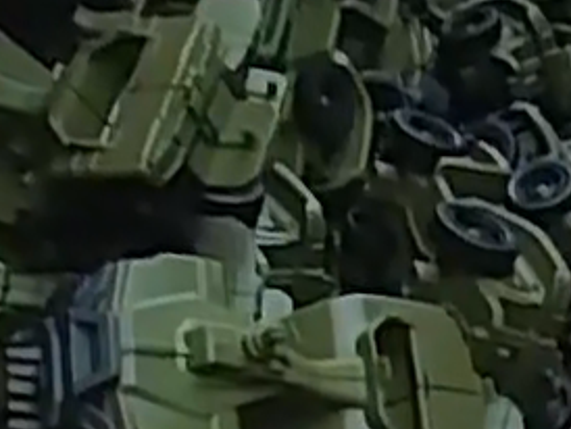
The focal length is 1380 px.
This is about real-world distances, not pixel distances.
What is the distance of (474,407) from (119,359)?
16.6 centimetres

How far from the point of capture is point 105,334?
19.03 inches

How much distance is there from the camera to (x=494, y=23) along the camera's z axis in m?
0.96

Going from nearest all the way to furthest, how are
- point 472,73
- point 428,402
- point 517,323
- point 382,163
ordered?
point 428,402 < point 517,323 < point 382,163 < point 472,73

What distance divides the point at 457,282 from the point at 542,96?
359mm

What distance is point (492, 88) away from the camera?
95.5 centimetres

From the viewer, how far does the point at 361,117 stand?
0.80 m

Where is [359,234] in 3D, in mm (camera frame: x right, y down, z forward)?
(41, 11, 766)

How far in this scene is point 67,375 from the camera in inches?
18.81

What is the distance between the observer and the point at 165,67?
22.71 inches

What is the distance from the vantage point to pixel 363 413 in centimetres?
53.7

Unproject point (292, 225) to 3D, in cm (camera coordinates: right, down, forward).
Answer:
(0.4, 0.6, 67.2)

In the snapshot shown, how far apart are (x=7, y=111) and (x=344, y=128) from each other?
25.7 centimetres

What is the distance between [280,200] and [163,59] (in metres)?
0.14

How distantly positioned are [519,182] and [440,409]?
25.7 cm

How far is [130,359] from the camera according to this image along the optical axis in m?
0.48

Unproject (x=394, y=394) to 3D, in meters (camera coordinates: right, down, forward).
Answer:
(0.046, 0.075, 0.571)

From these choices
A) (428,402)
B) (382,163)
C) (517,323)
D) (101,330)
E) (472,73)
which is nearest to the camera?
(101,330)

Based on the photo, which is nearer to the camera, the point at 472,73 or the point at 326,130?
the point at 326,130

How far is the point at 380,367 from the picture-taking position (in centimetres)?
53.9

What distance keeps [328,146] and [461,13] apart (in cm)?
25.1

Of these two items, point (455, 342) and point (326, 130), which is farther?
point (326, 130)
